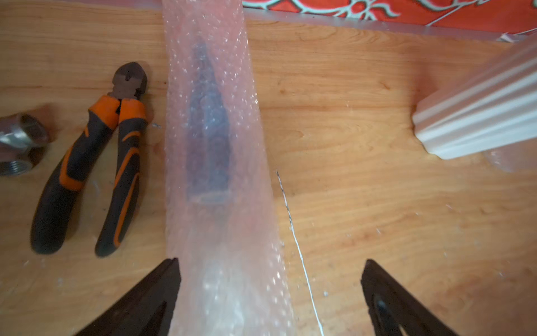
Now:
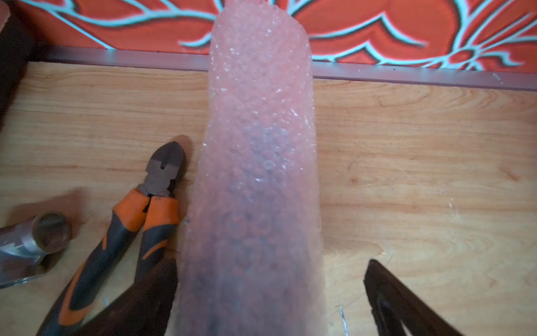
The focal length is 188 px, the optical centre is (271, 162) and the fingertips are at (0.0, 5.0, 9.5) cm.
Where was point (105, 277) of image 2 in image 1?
[93, 161]
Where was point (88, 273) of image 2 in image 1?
[78, 151]
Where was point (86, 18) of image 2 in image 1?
out of view
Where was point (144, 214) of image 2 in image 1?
[117, 114]
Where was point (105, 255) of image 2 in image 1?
[89, 140]
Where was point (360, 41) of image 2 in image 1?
out of view
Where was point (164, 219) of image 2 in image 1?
[135, 114]
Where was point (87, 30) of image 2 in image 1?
out of view
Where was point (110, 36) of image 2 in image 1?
out of view
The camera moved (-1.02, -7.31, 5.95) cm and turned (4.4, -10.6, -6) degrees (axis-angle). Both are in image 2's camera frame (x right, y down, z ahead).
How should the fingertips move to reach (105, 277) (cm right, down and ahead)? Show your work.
Same point in image 1: (93, 161)
Lens distortion: small
Without the rotation = (93, 161) rotated by (-4.4, 10.6, 6) degrees = (150, 160)
Parallax in y = 160 - 277 = -117 px
Pixels from centre = 160 - 162 = -2 px
Depth = (focal length * move down - pixels from centre * move ahead) / parallax = (188 * (-7.31) - (-2) * 5.95) / (-117) = (-1374.28 - (-11.9)) / (-117) = -1362.38 / (-117) = 11.6 cm
Right of the camera ≈ -10.3 cm
Down from the camera ≈ 6.6 cm
From the fingertips = (right, down, depth) - fingertips = (-10.3, 6.6, 11.6) - (0.0, 5.0, 9.5) = (-10.3, 1.6, 2.1) cm
Between the fingers? no
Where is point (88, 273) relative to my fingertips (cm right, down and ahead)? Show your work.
Same point in image 1: (78, 151)
Lens distortion: small
Without the rotation = (78, 151) rotated by (-4.4, 10.6, 6) degrees = (140, 151)
Parallax in y = 151 - 273 = -122 px
Pixels from centre = 151 - 162 = -11 px
Depth = (focal length * move down - pixels from centre * move ahead) / parallax = (188 * (-7.31) - (-11) * 5.95) / (-122) = (-1374.28 - (-65.45)) / (-122) = -1308.83 / (-122) = 10.7 cm
Right of the camera ≈ -10.5 cm
Down from the camera ≈ 5.9 cm
From the fingertips = (right, down, depth) - fingertips = (-10.5, 5.9, 10.7) - (0.0, 5.0, 9.5) = (-10.5, 0.9, 1.2) cm
Between the fingers? no
